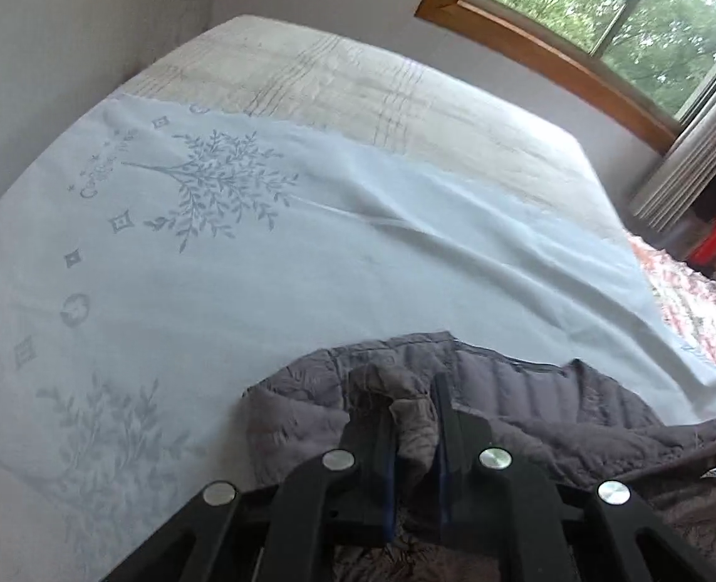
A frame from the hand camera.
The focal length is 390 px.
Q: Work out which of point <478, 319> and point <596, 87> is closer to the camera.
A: point <478, 319>
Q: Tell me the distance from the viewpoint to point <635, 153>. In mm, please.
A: roughly 1612mm
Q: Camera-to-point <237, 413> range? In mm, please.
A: roughly 283mm
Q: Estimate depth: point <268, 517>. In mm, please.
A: roughly 68mm
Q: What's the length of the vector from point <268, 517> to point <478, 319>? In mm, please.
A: roughly 370mm
